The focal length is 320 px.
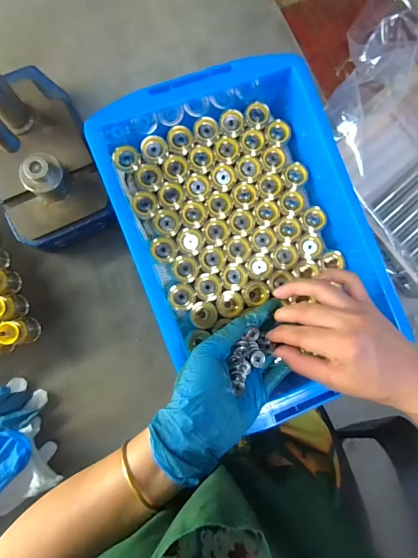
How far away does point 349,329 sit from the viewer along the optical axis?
25.6 centimetres

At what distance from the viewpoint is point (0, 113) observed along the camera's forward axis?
34.1 centimetres

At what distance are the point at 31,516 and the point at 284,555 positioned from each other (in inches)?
8.17

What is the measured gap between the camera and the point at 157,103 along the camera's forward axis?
343 millimetres

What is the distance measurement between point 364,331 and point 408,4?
42.6 cm

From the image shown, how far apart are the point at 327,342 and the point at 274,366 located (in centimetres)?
7.1

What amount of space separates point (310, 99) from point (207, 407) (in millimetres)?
323

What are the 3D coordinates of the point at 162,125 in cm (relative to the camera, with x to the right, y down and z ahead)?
(-5.3, -17.6, 37.7)

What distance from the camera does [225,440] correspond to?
27.0 centimetres

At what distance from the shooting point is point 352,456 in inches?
37.79

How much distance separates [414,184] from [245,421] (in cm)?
39.3

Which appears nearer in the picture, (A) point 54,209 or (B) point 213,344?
(B) point 213,344

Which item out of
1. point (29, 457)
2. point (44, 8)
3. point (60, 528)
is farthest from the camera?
point (44, 8)

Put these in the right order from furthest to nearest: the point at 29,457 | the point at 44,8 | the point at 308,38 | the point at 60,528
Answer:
1. the point at 308,38
2. the point at 44,8
3. the point at 29,457
4. the point at 60,528

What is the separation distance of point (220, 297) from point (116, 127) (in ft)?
0.737

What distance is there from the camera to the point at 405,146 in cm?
46.2

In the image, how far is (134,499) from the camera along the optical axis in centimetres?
26.1

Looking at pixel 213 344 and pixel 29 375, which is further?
pixel 29 375

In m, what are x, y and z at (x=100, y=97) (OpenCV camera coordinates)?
(-0.144, -0.239, 0.434)

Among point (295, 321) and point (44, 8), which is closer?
point (295, 321)

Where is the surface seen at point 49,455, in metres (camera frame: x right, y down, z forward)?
(-0.194, 0.214, 0.390)

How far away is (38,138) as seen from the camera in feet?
1.269

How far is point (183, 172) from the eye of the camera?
1.244 ft
